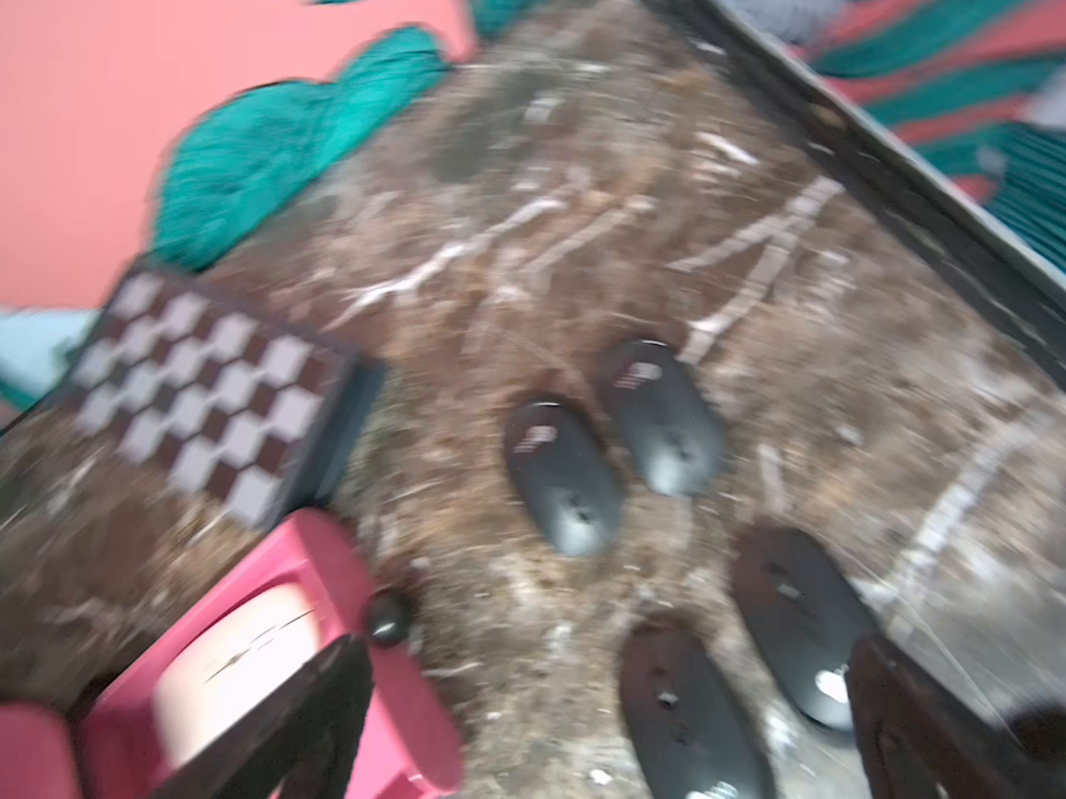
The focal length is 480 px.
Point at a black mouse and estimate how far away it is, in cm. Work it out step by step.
Location: (694, 741)
Edges: (632, 741), (738, 701)
Span in the image = sqrt((738 - 632)**2 + (741 - 701)**2) = 113 px
Real span ~ 5.6 cm
Distance = focal length * real span / span in the image = 480 * 5.6 / 113 = 23.8 cm
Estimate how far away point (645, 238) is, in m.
0.340
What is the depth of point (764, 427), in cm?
28.7
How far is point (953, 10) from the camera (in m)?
0.281
